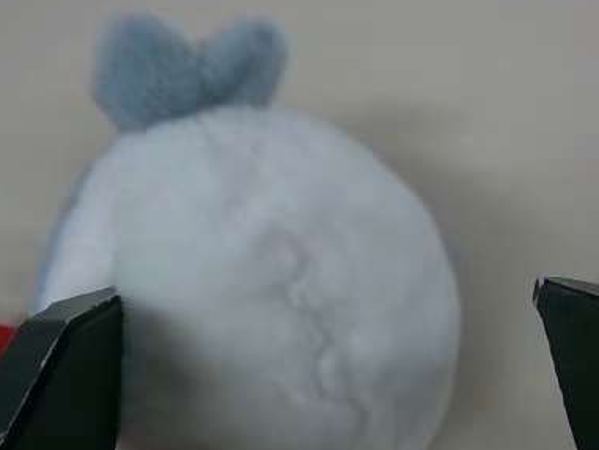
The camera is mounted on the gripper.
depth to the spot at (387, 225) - 10 cm.
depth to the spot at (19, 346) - 7 cm.
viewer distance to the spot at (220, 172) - 10 cm.
